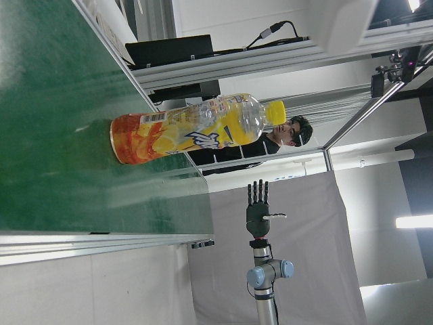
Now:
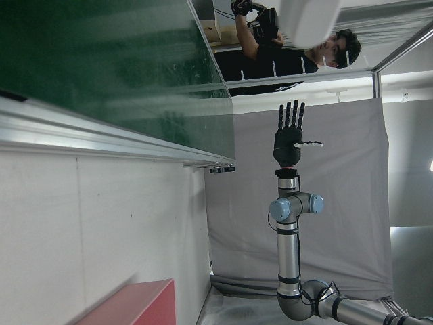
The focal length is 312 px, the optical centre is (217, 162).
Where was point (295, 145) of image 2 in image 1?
[264, 217]
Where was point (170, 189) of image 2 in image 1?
[158, 266]
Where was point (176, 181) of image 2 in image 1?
[162, 258]
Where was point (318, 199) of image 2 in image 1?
[288, 264]
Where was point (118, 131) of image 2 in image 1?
[138, 236]
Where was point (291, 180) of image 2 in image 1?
[264, 249]
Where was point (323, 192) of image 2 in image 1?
[296, 257]
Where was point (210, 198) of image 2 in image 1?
[194, 272]
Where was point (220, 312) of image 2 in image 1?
out of view
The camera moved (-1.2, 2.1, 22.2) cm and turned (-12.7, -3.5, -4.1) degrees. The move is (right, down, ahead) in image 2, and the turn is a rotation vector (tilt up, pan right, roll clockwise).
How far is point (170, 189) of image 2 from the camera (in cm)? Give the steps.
Match in image 1: (158, 266)
Lens distortion: small
Corrected for the turn = (158, 266) rotated by (12.7, 3.5, 4.1) degrees = (175, 189)
Shift in x = 175 − 170 = 5 px, too small to triangulate
Depth by eye ≈ 107.8 cm
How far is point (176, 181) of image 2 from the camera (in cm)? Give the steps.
Match in image 1: (162, 258)
Lens distortion: small
Corrected for the turn = (162, 258) rotated by (12.7, 3.5, 4.1) degrees = (179, 182)
Shift in x = 179 − 176 = 3 px, too small to triangulate
Depth by eye ≈ 115.4 cm
